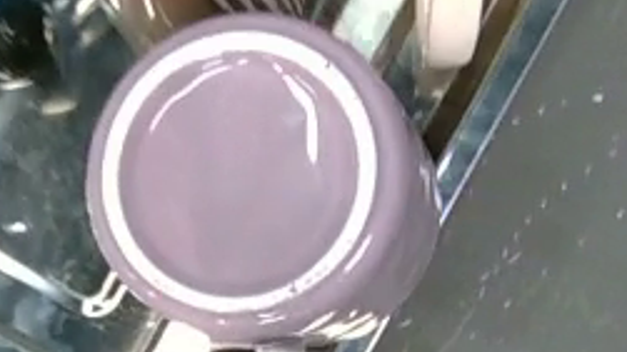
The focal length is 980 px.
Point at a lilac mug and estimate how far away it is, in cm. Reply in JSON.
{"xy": [261, 173], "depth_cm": 24.4}
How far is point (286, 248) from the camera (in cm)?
23.9
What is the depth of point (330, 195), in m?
0.237
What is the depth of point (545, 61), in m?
0.317
